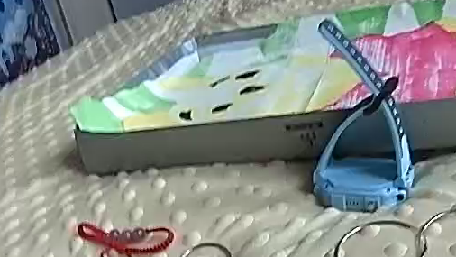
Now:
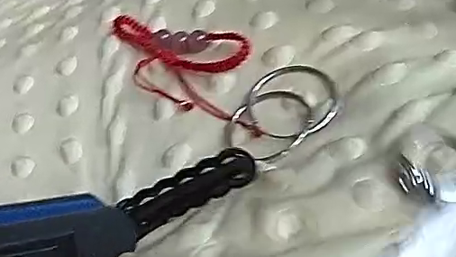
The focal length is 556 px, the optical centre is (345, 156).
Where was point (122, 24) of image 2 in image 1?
[83, 229]
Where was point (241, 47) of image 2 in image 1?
[167, 235]
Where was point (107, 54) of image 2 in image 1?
[75, 248]
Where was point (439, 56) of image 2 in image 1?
[289, 223]
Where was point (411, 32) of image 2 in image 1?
[270, 211]
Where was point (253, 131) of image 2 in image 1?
out of view
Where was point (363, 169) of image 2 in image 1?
out of view
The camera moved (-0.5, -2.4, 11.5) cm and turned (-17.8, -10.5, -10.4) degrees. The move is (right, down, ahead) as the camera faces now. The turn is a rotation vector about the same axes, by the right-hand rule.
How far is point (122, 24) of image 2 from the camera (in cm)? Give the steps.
Match in image 1: (83, 229)
Lens distortion: too large to triangulate
Depth ≈ 21.4 cm
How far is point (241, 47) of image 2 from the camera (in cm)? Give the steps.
Match in image 1: (167, 235)
Lens distortion: too large to triangulate
Depth ≈ 19.5 cm
